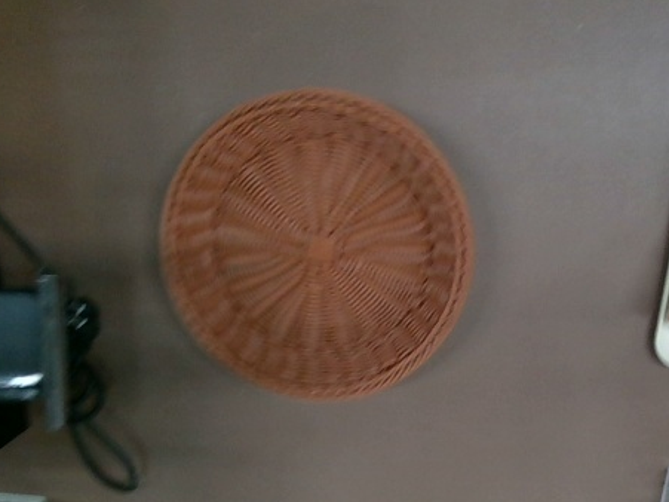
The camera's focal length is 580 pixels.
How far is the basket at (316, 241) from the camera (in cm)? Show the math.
True size: about 29.3 cm
Edge pixels: (162, 244), (472, 244)
Size in the image = 472 - 162 = 310 px
Depth = focal length * true size / size in the image = 580 * 29.3 / 310 = 54.8 cm
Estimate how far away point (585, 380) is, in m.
0.649
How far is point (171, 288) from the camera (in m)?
0.550
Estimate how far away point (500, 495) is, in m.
0.688
